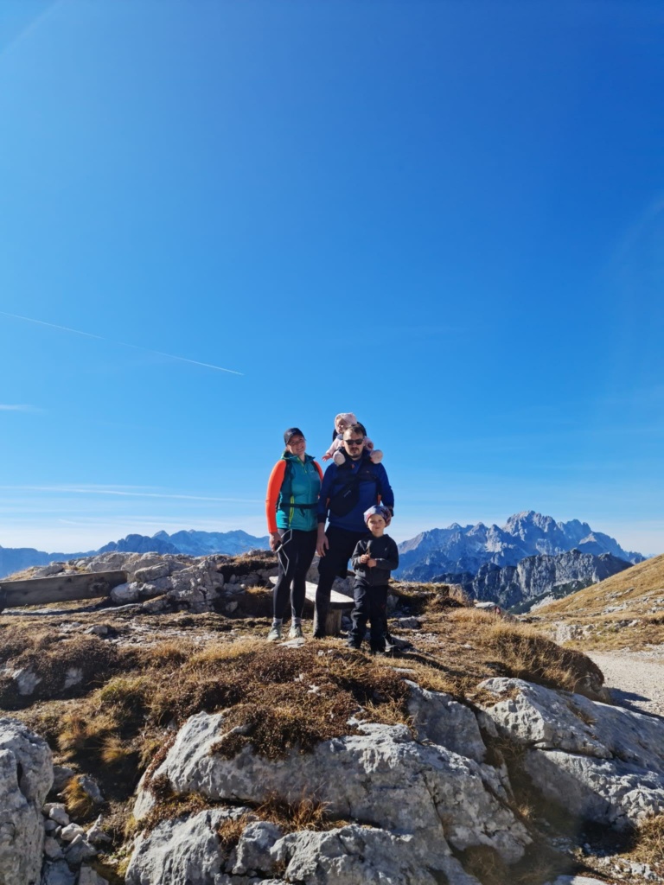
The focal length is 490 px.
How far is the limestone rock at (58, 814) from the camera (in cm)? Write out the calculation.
Edges: (44, 814), (68, 814)
Actual size ~ 28.4 cm
Size in the image = 68 - 44 = 24 px
Depth = focal length * actual size / size in the image = 490 * 28.4 / 24 = 579.8 cm
